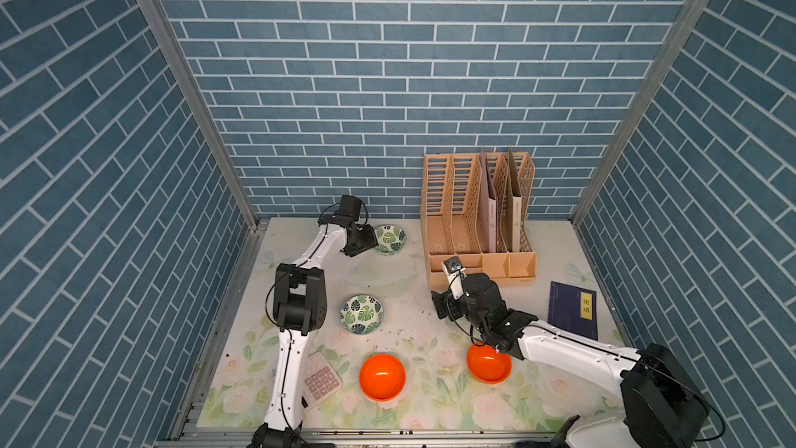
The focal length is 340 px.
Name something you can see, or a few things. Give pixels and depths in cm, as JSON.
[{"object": "beige desk file organizer", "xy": [470, 203], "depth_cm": 117.1}]
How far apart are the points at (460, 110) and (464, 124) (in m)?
0.044
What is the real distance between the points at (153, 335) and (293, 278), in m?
0.379
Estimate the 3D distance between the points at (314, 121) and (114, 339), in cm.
70.0
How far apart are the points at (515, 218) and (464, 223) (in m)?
0.312
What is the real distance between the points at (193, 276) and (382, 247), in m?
0.551
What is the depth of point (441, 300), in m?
0.784
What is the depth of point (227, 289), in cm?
110.1
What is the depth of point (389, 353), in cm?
92.5
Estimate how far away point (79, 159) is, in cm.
58.7
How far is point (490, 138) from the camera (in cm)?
101.5
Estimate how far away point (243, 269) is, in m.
1.135
